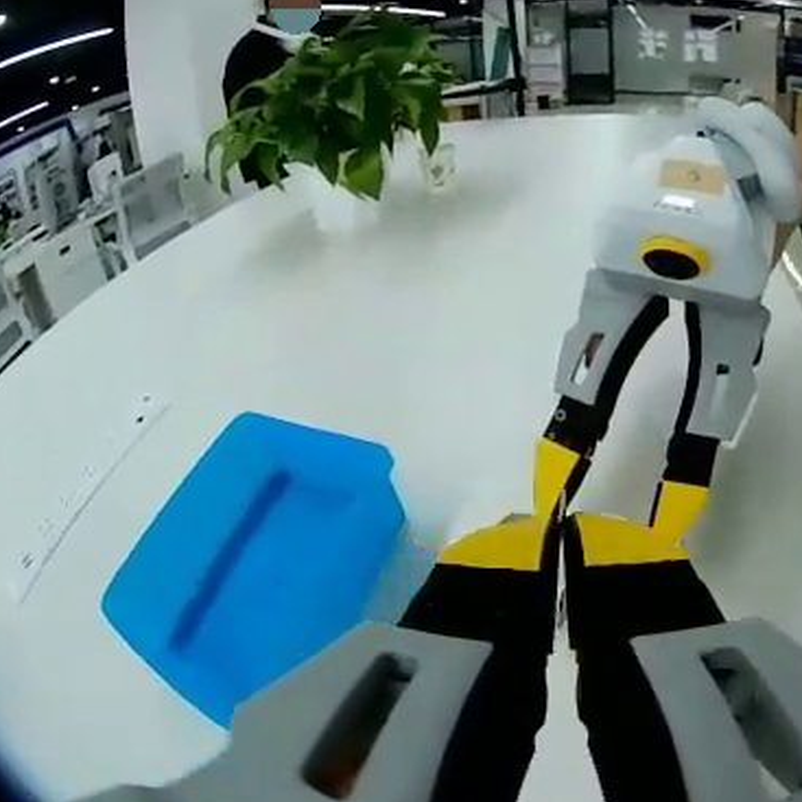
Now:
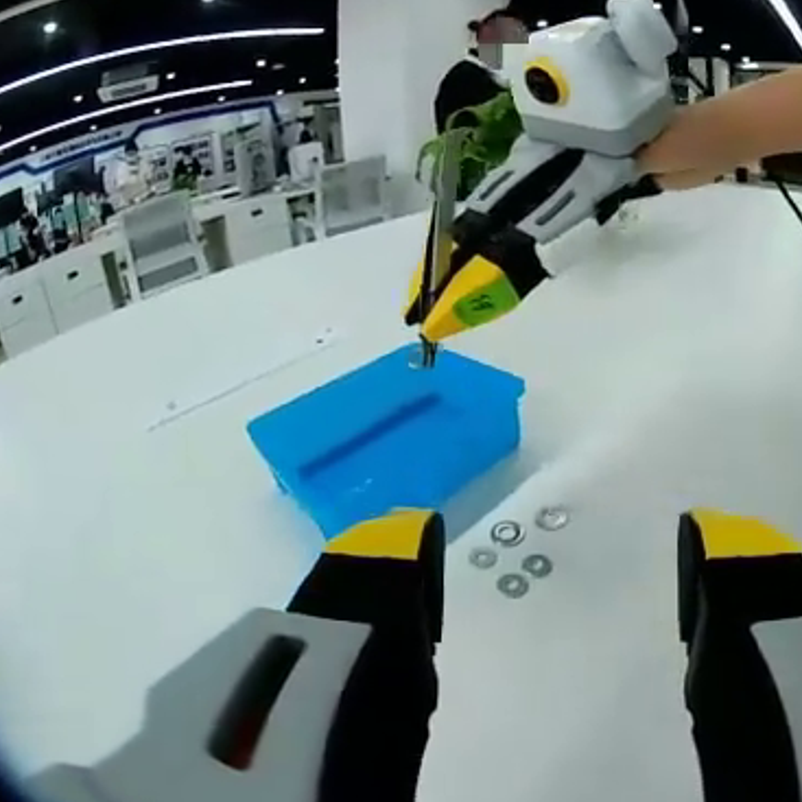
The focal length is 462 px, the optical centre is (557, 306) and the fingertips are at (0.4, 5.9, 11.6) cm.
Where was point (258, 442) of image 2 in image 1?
[118, 624]
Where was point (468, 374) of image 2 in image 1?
[321, 448]
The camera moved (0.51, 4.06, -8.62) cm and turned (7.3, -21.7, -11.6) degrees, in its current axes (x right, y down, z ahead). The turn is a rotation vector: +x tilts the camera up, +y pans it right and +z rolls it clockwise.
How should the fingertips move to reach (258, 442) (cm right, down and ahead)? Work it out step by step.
Same point in image 1: (118, 624)
Lens distortion: too large to triangulate
Estimated depth ≈ 23.9 cm
Right of the camera ≈ -18.9 cm
Down from the camera ≈ 8.6 cm
Offset = (right, down, depth) - fingertips = (-18.9, 8.6, 23.9) - (0.4, 5.9, 11.6) = (-19.3, 2.7, 12.3) cm
Between the fingers? no
